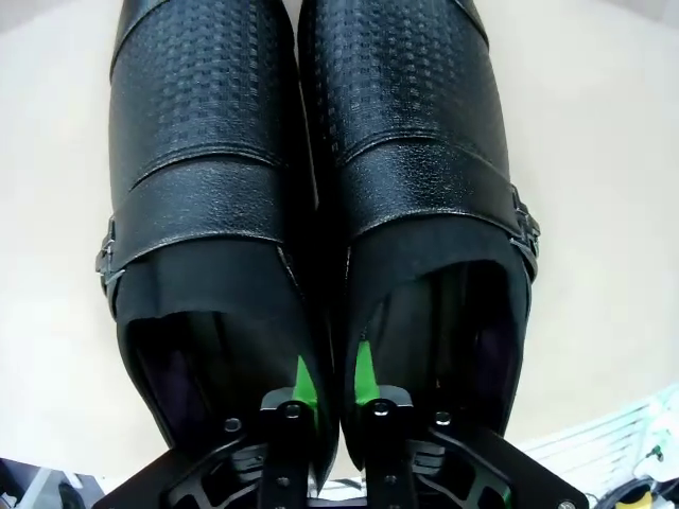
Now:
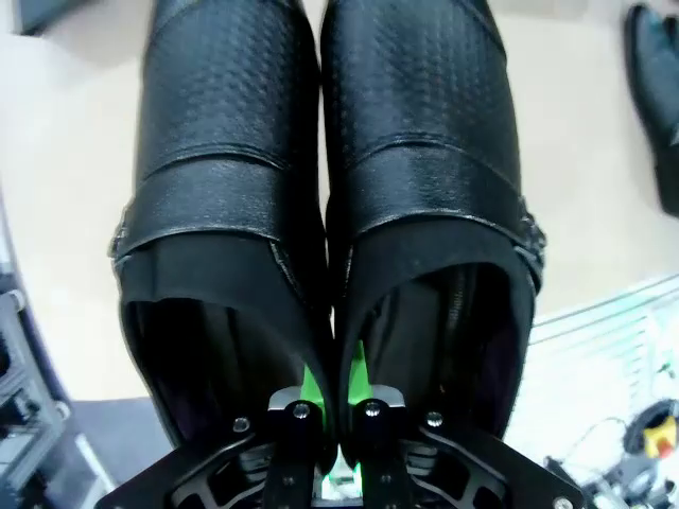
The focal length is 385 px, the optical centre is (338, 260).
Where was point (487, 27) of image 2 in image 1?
moved
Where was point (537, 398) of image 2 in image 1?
hidden
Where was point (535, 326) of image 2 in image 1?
[515, 406]
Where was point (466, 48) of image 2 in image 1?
moved
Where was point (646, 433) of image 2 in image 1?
[619, 505]
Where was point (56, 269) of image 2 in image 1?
out of view
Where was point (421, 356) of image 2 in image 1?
moved
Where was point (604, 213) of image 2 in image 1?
[641, 311]
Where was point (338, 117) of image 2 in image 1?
moved
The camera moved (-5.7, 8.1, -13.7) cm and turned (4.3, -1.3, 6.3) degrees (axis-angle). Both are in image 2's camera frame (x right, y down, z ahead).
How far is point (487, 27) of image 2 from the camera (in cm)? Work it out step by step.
In image 1: it moved, so can't triangulate
Depth by eye ≈ 12.7 cm
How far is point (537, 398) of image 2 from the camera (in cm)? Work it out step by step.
In image 1: hidden, so can't triangulate
Depth by eye ≈ 55.7 cm
